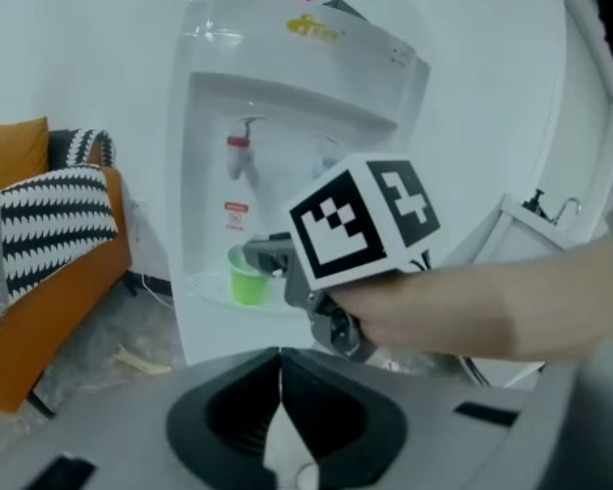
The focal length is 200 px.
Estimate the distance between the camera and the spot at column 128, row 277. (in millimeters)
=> 608mm
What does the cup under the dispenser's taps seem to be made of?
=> It seems to be made of plastic.
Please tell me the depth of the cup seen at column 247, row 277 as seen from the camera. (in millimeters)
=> 256mm
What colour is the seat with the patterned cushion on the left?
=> The seat is orange.
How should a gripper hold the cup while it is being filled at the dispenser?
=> Grip it gently but securely by its sides and keep it upright so that nothing spills.
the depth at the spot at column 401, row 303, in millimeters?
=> 121mm
